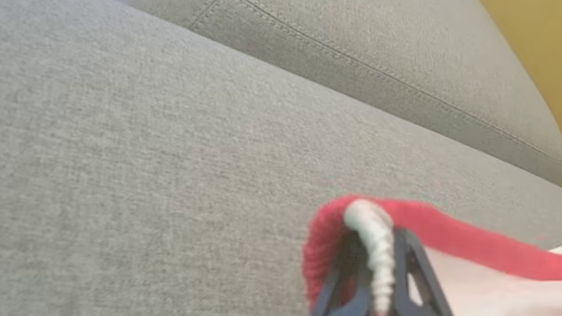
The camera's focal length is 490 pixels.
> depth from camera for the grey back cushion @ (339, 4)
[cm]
I'd say 46.4 cm.
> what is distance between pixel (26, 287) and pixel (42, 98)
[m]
About 0.071 m.
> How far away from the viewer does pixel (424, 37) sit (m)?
About 0.519 m from the camera.
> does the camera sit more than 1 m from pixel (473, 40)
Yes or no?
no
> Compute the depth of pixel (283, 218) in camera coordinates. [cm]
That's 18.0 cm.
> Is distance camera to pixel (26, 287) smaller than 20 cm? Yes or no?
yes
